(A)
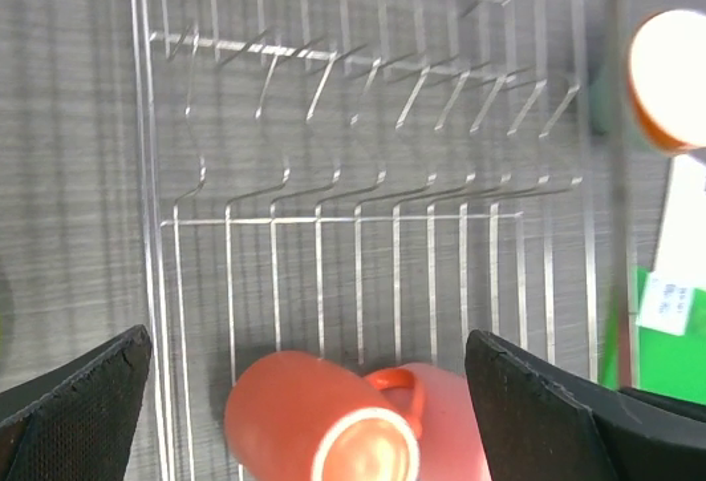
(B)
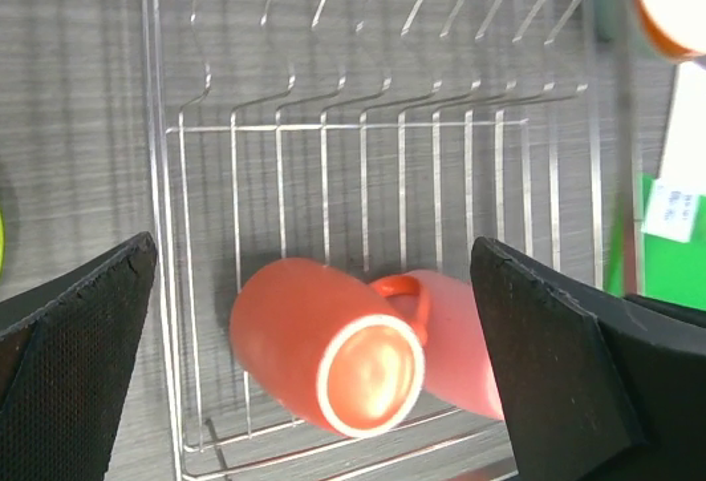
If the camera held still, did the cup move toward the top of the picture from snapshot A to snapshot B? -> yes
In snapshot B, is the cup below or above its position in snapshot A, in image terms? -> above
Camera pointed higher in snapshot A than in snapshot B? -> yes
